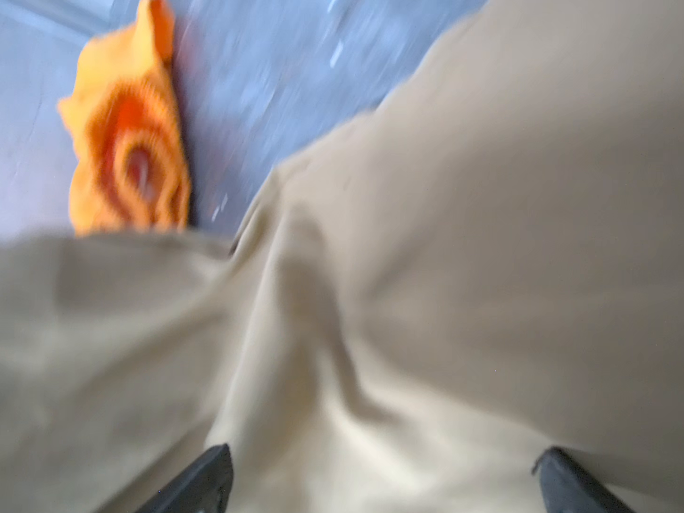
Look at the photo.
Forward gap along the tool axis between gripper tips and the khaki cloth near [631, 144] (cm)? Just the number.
2.9

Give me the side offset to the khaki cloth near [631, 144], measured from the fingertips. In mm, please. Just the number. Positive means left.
-67

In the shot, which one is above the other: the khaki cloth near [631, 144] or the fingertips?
the khaki cloth near [631, 144]

